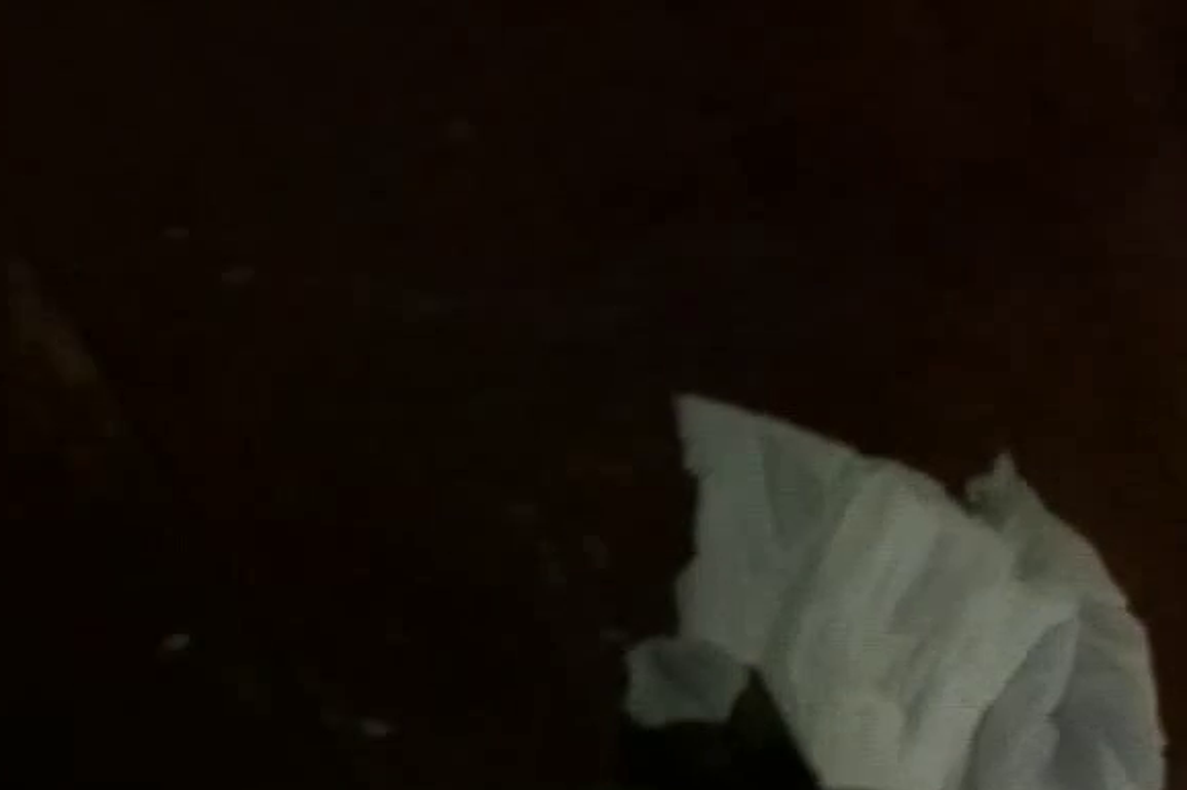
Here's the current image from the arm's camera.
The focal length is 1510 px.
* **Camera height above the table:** 22.2cm
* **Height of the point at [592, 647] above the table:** 0.0cm
